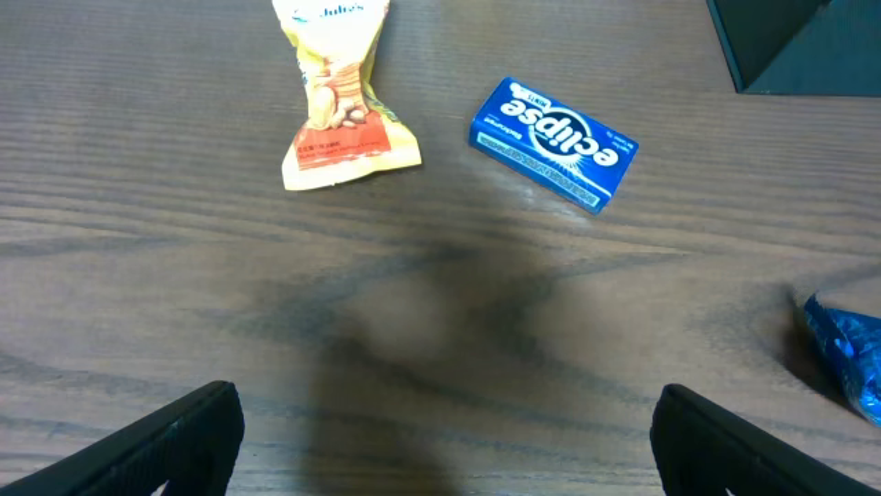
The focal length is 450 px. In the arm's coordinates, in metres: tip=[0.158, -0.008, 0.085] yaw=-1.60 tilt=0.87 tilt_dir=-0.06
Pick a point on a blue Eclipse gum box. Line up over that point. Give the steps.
Blue Eclipse gum box: pixel (554, 142)
Going straight down, the gripper lands at: (429, 424)
Offset right in the picture ≈ 0.056 m
Offset up in the picture ≈ 0.126 m
Picture right, in the arm's axes = (cos(yaw), sin(yaw)) = (cos(-1.60), sin(-1.60)) = (-0.029, -1.000)
Picture up, in the arm's axes = (-sin(yaw), cos(yaw)) = (1.000, -0.029)
Move = offset right × picture right + offset up × picture up = 0.056 × (-0.029, -1.000) + 0.126 × (1.000, -0.029) = (0.124, -0.060) m
Goal = tip + move = (0.158, -0.008) + (0.124, -0.060) = (0.282, -0.068) m
Distance to move = √(0.124² + (-0.060)²) = 0.138 m
Lined up to begin with (within 0.02 m)? 0.138 ≥ 0.02, so no
